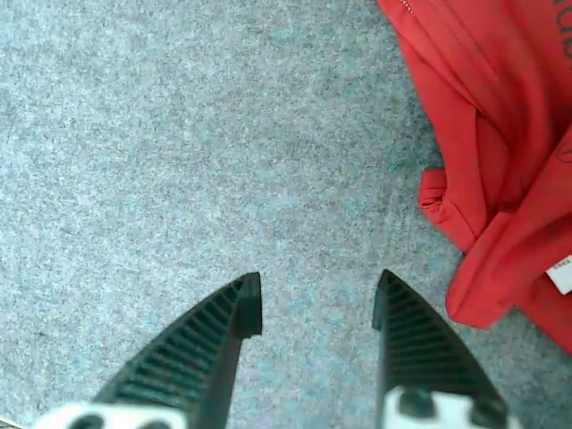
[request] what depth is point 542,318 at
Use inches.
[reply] 9.5
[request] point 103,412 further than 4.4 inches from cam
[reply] no
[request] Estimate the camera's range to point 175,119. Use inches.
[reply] 10.8
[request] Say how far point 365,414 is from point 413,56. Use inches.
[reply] 9.0
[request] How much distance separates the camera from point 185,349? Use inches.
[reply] 3.8
